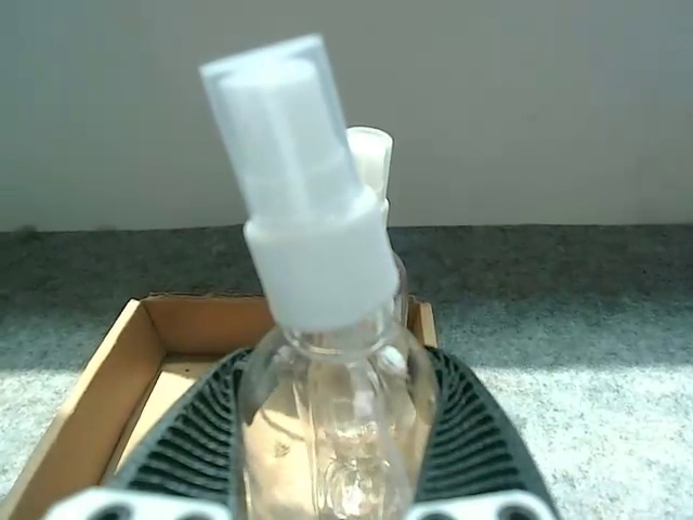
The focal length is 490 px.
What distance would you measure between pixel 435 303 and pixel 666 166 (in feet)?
0.645

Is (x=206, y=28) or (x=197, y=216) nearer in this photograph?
(x=206, y=28)

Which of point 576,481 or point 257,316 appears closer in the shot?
point 576,481

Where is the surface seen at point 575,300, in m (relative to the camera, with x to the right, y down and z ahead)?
(0.136, 0.025, 0.307)

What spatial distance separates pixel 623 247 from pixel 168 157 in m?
0.331

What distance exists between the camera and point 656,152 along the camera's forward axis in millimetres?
339

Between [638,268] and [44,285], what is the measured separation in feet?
1.318

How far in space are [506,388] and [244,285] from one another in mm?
176

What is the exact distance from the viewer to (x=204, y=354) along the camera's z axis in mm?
274

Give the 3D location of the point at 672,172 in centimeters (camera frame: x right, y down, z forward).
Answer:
(22.3, -6.3, 34.9)

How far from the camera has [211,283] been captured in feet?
1.080

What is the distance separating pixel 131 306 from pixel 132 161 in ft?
0.474

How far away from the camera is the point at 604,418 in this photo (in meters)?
0.239

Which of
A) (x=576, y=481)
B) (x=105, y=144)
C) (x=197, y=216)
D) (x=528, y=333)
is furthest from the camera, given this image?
(x=197, y=216)

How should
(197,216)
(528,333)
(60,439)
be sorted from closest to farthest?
(60,439) < (528,333) < (197,216)

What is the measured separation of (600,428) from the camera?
0.769 feet

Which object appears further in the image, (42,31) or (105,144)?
(105,144)

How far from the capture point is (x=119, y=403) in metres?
0.230

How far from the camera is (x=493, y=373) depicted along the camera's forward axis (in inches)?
10.33

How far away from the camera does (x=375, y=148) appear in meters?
0.157

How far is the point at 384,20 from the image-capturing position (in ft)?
0.952

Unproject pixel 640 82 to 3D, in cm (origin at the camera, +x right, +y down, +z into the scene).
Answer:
(17.8, -11.3, 31.0)

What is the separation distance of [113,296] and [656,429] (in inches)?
12.63
